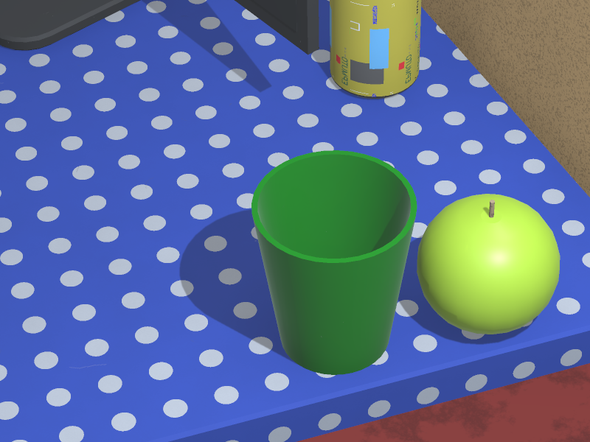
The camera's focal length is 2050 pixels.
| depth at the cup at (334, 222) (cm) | 106 |
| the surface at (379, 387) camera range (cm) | 105 |
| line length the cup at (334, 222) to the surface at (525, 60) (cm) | 18 |
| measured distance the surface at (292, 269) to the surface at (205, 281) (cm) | 12 |
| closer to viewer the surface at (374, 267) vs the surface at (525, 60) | surface at (374, 267) |
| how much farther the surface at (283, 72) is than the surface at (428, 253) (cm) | 19 |
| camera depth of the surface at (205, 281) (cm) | 110 |
